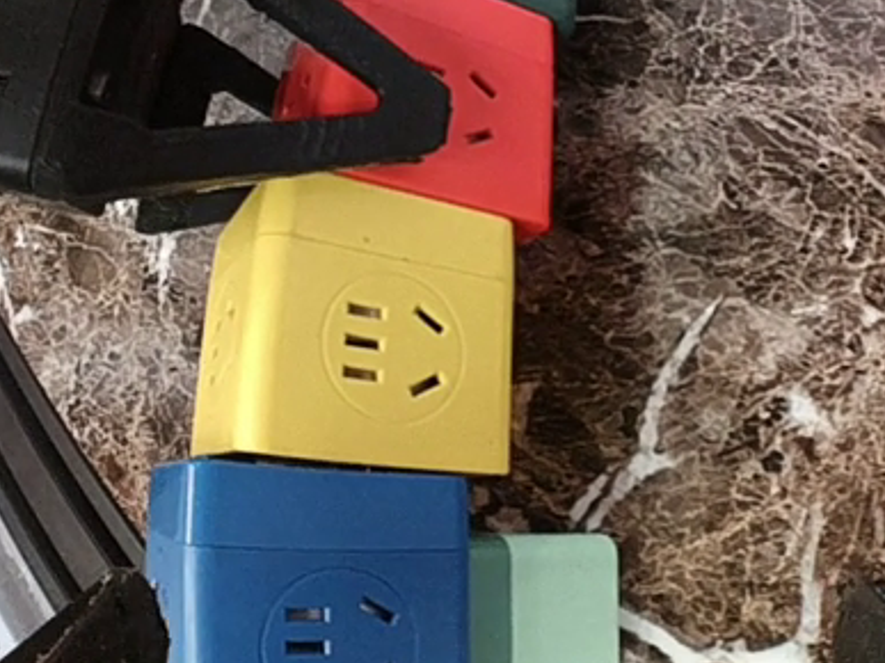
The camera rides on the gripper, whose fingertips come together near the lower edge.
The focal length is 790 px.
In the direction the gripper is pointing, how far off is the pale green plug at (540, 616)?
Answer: 47 mm
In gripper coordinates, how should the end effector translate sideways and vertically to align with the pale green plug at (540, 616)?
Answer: 5 mm to the right, 59 mm down
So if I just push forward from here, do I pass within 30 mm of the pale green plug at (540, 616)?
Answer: no
